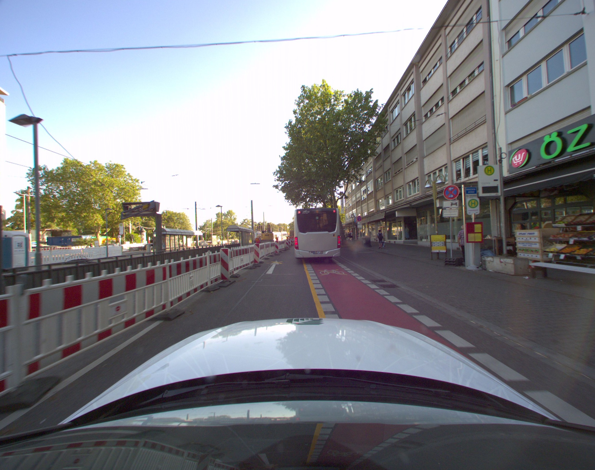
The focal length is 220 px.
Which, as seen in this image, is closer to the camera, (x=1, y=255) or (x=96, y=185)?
(x=1, y=255)

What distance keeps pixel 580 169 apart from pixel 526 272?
3154mm

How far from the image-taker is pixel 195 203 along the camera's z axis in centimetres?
4003

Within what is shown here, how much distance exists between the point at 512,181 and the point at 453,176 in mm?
6908

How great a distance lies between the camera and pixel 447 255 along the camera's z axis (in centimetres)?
1222

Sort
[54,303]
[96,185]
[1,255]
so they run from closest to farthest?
[54,303], [1,255], [96,185]

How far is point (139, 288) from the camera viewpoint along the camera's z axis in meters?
3.67

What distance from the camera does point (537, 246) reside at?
859cm

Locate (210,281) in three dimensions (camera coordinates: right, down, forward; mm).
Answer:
(-2755, 1423, 6717)

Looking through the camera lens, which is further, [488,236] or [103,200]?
[103,200]

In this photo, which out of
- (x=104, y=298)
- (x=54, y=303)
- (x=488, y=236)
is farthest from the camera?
(x=488, y=236)

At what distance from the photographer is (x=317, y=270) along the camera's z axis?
9.69m

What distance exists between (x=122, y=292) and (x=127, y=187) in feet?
166

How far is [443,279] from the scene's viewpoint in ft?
23.2

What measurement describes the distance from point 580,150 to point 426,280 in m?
5.80

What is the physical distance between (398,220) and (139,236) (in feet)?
204

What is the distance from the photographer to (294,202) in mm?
38833

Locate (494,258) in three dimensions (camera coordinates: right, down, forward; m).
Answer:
(6.59, 0.85, 7.61)

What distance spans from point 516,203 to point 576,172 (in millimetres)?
4843

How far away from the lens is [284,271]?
31.9ft

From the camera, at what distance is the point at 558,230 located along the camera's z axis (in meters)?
8.49

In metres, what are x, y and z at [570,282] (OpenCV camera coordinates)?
(6.87, 1.24, 5.70)
